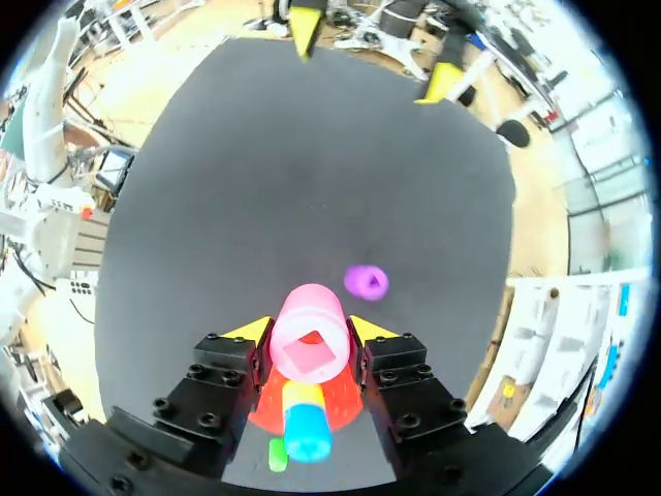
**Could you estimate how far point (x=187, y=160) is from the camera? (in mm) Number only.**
254

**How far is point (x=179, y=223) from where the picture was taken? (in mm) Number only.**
244

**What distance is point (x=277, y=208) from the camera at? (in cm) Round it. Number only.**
26

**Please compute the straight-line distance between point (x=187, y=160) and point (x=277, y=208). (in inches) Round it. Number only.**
6

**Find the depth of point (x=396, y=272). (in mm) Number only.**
263

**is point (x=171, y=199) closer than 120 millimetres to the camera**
no

